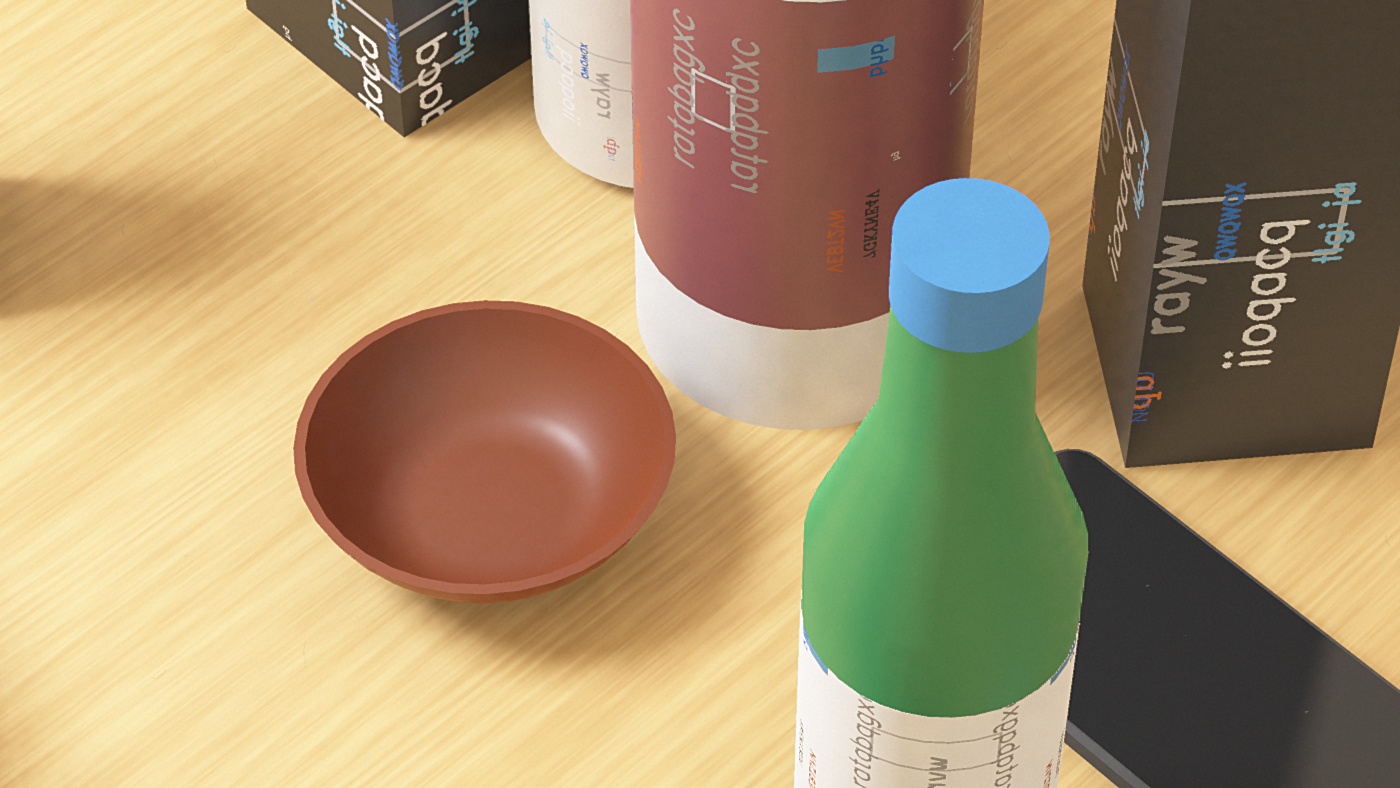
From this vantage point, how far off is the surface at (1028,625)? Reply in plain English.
Looking through the camera, the surface at (1028,625) is about 73.9 cm away.

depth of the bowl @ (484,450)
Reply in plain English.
The range from the camera to the bowl @ (484,450) is 94.6 cm.

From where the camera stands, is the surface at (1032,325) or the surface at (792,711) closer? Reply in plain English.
Of the surface at (792,711) and the surface at (1032,325), the one nearer the lens is the surface at (1032,325).

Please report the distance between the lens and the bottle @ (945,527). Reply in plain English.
The estimated depth of the bottle @ (945,527) from the camera is 72.2 cm.

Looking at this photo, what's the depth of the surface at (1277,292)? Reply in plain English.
From the viewpoint of this photo, the surface at (1277,292) is 90.0 cm away.

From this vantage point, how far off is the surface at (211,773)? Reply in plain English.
From the lens, the surface at (211,773) is about 88.4 cm away.

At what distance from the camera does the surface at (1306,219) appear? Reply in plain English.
Measured from the camera, the surface at (1306,219) is 88.0 cm away.

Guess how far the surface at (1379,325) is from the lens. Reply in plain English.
The surface at (1379,325) has a depth from the camera of 91.3 cm.

